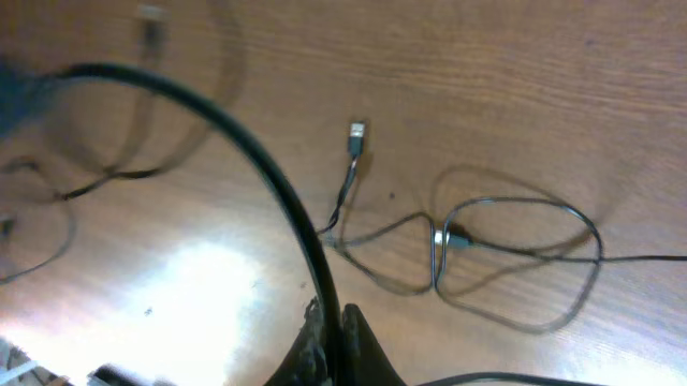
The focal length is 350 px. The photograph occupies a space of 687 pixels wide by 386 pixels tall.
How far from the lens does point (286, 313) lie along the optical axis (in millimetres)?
404

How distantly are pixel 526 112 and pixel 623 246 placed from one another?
132 millimetres

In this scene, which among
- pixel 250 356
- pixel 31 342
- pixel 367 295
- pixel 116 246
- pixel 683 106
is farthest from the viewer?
pixel 31 342

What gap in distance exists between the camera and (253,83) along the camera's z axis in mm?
384

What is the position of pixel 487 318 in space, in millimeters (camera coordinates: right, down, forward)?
(137, 118, 322)

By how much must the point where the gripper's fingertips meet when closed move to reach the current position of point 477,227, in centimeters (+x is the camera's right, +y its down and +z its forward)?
(12.5, -0.2, 22.2)

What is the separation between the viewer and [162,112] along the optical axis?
0.436 m

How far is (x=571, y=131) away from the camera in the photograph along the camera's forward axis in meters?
0.281

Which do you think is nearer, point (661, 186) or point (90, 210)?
point (661, 186)

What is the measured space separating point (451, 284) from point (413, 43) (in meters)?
0.228

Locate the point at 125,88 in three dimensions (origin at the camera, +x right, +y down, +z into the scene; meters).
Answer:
(-0.284, -0.136, 0.455)

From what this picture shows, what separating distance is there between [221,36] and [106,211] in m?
0.303

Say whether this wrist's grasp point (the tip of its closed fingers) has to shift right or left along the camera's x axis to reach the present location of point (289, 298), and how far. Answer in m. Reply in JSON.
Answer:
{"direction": "left", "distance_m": 0.058}

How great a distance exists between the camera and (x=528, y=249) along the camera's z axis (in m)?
0.303

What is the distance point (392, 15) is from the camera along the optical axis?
1.059 feet

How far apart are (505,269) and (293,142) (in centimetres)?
24.2

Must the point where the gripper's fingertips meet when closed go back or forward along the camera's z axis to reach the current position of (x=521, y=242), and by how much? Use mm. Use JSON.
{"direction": "forward", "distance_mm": 210}

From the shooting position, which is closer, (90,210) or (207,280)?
(207,280)

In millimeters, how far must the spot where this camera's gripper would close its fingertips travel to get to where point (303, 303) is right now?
315

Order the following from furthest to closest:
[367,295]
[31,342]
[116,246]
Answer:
[31,342]
[116,246]
[367,295]

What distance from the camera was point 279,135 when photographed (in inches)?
14.94

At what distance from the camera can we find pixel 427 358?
34.8cm

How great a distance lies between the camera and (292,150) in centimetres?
37.6

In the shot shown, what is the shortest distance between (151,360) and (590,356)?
53.7 centimetres

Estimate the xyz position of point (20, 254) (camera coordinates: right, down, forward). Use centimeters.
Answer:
(-54.1, 10.7, 58.4)

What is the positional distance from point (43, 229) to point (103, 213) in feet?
0.491

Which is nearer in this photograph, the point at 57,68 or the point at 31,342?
the point at 57,68
